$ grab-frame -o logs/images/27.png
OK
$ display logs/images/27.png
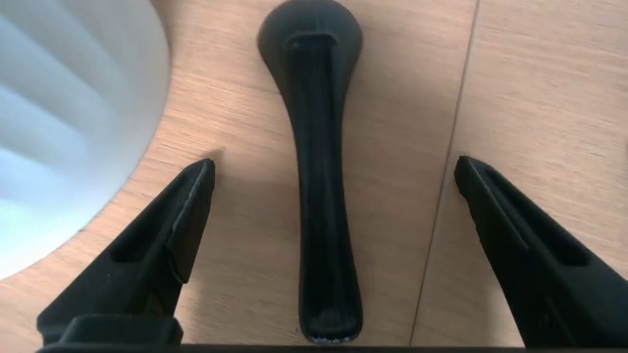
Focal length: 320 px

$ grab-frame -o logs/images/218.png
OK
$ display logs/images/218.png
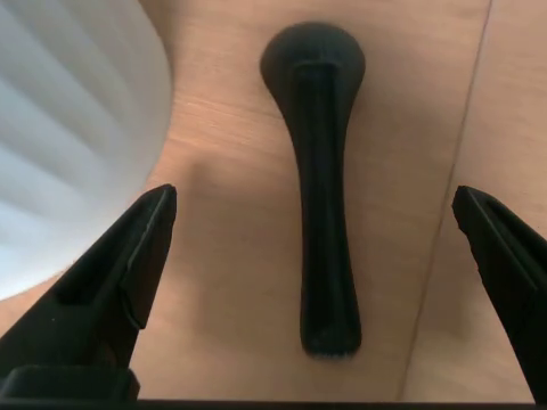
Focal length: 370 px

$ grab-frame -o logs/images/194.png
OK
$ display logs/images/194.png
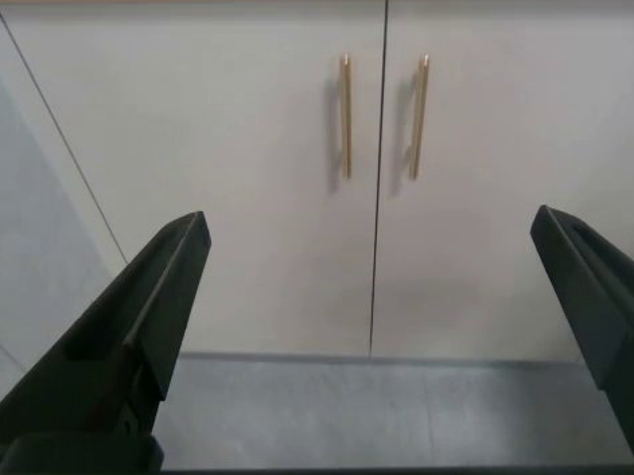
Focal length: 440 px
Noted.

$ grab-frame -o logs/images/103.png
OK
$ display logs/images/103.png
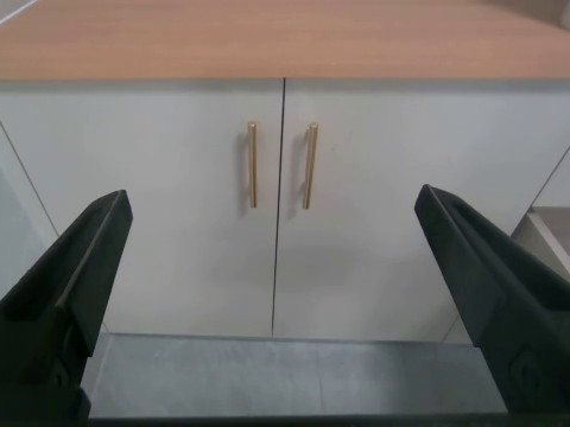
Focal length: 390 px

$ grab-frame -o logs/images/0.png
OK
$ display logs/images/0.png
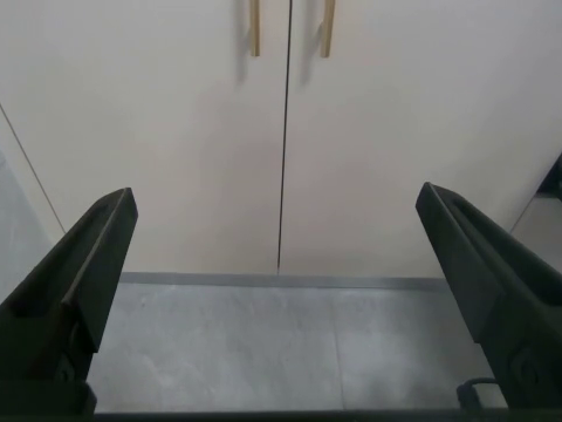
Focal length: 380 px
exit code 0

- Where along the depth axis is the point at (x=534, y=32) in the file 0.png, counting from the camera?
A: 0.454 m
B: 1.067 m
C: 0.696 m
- A
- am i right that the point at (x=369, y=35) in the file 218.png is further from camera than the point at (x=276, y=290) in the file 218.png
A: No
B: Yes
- B
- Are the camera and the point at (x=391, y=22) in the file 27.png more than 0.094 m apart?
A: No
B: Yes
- B
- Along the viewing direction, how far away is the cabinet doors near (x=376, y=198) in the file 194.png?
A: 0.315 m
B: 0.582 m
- B
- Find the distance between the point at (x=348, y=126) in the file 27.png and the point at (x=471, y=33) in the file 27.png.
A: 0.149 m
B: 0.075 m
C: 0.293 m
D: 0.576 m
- B
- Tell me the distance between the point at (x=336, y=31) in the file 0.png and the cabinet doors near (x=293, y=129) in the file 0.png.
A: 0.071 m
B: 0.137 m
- B
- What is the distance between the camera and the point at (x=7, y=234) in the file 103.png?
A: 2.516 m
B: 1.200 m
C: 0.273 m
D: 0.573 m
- D
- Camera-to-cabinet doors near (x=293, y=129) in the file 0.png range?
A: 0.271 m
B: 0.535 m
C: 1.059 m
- B
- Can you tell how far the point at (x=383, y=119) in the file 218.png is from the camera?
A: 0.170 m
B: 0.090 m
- A
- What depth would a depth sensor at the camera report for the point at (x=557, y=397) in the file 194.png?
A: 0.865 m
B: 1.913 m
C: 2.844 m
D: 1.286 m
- A
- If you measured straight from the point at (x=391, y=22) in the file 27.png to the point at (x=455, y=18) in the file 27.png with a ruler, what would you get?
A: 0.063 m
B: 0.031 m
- B
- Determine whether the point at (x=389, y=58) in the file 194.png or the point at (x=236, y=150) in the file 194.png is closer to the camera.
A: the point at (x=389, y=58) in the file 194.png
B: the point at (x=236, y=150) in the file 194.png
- A
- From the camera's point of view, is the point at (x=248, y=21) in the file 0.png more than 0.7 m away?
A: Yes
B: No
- B
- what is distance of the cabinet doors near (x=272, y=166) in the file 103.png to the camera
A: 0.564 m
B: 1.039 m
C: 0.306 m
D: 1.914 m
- A
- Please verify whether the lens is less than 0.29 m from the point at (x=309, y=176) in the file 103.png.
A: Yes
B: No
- B
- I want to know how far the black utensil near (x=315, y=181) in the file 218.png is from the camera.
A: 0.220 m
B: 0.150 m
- B
